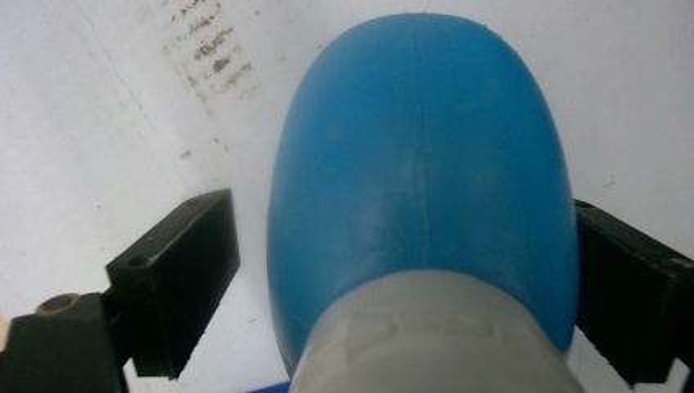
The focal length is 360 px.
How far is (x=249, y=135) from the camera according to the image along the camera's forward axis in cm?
21.8

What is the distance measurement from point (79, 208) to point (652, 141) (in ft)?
1.186

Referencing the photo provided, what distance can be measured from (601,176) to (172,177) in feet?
0.859

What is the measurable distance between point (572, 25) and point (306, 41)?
140 mm

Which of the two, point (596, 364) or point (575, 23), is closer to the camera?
point (575, 23)

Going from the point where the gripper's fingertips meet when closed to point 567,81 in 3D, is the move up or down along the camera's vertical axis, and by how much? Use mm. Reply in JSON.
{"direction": "up", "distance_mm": 70}

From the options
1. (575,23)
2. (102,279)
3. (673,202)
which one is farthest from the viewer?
(102,279)

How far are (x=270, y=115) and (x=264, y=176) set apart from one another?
38mm

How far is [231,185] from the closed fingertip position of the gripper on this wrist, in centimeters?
14.3

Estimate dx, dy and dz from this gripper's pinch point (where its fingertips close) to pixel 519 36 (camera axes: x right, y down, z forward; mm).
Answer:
(82, -92, 73)

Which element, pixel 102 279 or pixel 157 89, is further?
pixel 102 279

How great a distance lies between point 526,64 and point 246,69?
155 mm

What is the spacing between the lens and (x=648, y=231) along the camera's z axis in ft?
0.686

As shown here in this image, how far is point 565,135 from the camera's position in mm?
199

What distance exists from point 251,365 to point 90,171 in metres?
0.179

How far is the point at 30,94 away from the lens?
225 mm

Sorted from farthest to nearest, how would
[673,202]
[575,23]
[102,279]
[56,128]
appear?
1. [102,279]
2. [56,128]
3. [673,202]
4. [575,23]

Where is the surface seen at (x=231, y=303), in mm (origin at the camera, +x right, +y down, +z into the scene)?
(-83, 77, 255)

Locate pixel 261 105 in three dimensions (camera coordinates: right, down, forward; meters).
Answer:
(-0.051, -0.054, 0.212)

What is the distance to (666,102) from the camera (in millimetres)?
189

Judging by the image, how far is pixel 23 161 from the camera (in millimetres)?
240

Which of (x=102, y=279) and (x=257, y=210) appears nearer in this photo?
(x=257, y=210)

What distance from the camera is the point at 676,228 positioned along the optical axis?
20.7cm

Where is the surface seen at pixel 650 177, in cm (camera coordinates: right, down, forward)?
(17.2, -1.1, 20.0)

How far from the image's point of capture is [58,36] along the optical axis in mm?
212

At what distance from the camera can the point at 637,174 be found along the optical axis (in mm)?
200

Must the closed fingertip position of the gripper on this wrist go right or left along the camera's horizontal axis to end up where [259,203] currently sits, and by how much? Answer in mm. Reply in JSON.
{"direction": "left", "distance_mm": 66}
